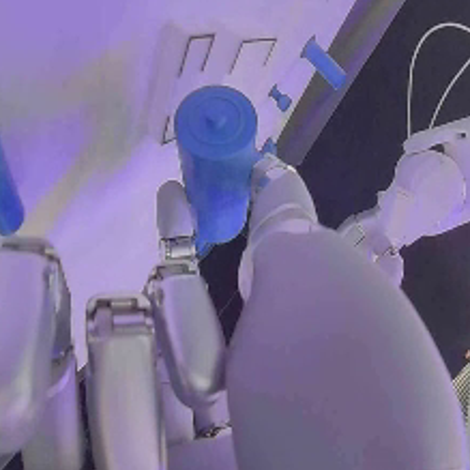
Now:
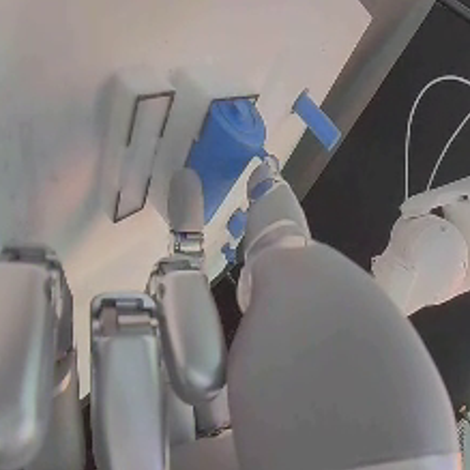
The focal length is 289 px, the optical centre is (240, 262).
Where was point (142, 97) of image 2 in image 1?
[191, 37]
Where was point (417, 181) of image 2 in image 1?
[419, 120]
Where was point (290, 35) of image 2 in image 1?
out of view
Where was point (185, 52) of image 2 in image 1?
[219, 3]
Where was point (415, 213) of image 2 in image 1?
[416, 149]
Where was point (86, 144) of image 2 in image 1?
[143, 76]
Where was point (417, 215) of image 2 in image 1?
[418, 151]
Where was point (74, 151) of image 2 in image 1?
[134, 81]
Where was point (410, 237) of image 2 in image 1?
[412, 170]
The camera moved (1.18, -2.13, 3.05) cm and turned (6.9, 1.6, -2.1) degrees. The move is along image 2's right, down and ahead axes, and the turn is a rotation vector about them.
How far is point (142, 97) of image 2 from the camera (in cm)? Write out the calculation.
In image 1: (191, 37)
Lens distortion: too large to triangulate
Estimated depth ~ 8.8 cm
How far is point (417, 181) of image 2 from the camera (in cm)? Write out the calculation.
In image 1: (419, 120)
Lens distortion: too large to triangulate
Estimated depth ~ 59.3 cm
